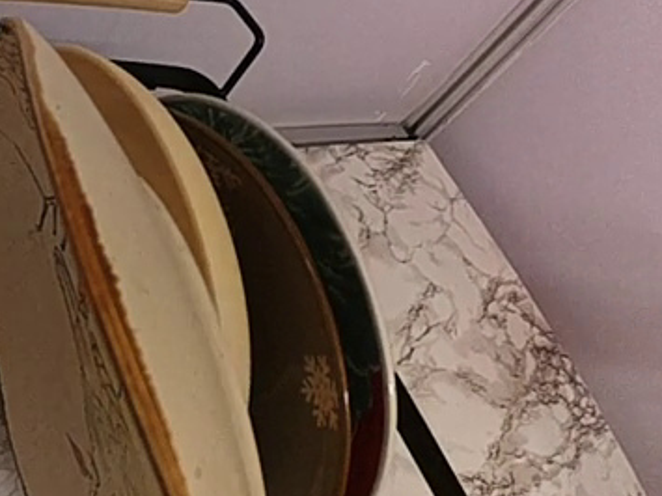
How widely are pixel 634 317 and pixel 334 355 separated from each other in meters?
0.63

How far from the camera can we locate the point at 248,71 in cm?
50.6

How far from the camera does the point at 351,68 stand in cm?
60.6

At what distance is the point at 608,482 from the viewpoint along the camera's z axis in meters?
0.63

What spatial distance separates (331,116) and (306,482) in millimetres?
523

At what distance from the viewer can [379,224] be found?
61.9 centimetres

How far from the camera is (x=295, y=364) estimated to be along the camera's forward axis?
19.2 cm

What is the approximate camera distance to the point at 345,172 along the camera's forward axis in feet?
2.10

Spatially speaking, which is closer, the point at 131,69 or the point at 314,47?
the point at 131,69

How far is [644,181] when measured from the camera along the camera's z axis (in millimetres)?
672

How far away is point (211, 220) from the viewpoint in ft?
0.56

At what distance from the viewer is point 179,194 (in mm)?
163

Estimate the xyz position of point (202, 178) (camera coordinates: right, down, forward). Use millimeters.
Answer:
(-37, -20, 180)

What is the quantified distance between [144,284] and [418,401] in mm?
464

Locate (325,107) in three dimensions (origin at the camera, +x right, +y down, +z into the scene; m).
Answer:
(-0.005, -0.146, 0.647)

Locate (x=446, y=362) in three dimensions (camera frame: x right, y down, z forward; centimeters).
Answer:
(10.7, 10.4, 56.5)

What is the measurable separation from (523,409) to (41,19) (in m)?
0.54

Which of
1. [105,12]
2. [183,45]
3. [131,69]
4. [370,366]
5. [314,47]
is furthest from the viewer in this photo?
[314,47]

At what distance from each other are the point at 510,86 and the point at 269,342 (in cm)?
65.5

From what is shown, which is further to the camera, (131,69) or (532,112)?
(532,112)

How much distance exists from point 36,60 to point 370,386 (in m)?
0.14

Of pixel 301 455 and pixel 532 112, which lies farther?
pixel 532 112

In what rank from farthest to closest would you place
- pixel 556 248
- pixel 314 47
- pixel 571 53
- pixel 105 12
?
pixel 556 248 > pixel 571 53 > pixel 314 47 > pixel 105 12
